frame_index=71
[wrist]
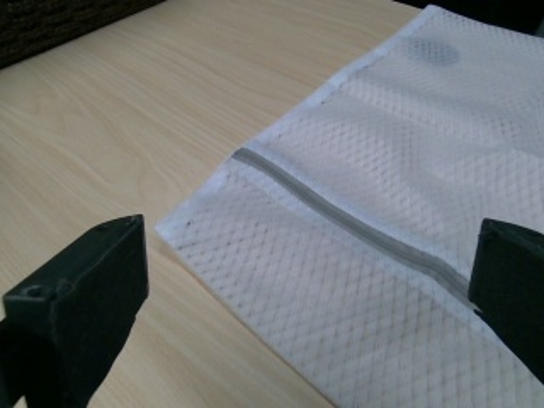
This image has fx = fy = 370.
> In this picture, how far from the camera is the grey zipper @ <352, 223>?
Around 21.6 cm.
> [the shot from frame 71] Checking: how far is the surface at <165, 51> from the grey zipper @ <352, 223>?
Around 25.7 cm.
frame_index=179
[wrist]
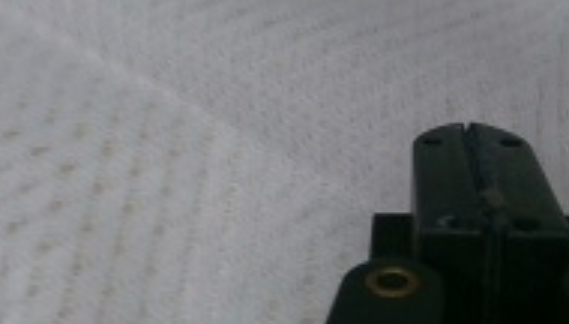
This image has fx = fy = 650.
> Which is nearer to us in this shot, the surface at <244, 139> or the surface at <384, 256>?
The surface at <384, 256>.
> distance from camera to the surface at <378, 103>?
Around 13.3 cm.
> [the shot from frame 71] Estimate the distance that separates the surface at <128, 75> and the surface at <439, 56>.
Around 28.2 cm.
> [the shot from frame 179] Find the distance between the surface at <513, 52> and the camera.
Around 13.5 cm.
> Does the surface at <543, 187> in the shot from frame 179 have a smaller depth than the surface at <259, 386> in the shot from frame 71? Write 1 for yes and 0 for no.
1
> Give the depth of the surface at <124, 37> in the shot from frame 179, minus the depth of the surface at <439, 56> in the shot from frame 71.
-18.9 cm.
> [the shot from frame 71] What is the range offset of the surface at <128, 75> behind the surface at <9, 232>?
Around 10.8 cm.
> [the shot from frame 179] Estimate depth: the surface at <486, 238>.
Around 7.3 cm.
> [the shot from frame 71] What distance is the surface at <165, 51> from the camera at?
Around 35.4 cm.
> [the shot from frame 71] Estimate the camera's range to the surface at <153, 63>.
Around 33.9 cm.
